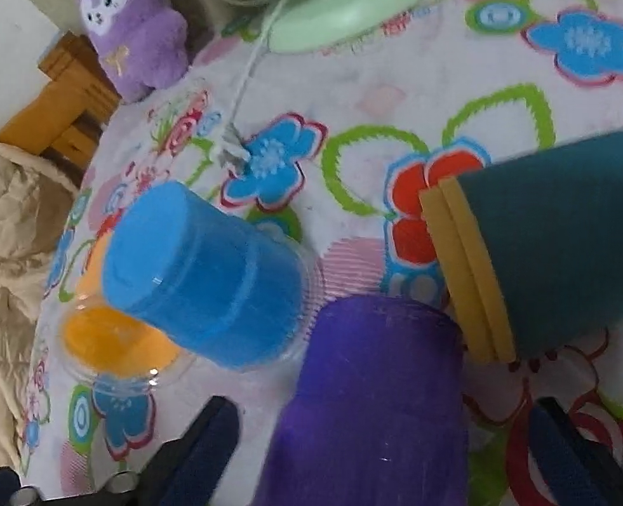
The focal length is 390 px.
Query: closer one? the spot at (513, 94) / the spot at (253, 276)
Result: the spot at (253, 276)
Query: What's the distance from my viewpoint to the spot at (387, 199)?
Result: 7.5 inches
Query: As seen in the photo, which lies farther from the camera: the spot at (327, 390) or the spot at (368, 199)?
Result: the spot at (368, 199)
Query: camera to the spot at (112, 16) distance pls
Result: 13.4 inches
Query: If you stretched a string from the spot at (387, 199) straight to the spot at (327, 390), how long would it be?
Result: 4.6 inches
Query: The spot at (374, 222) is how far from the camera?
Result: 7.4 inches
Query: From the spot at (112, 16), how far is the spot at (253, 276)?
Result: 15.6 inches
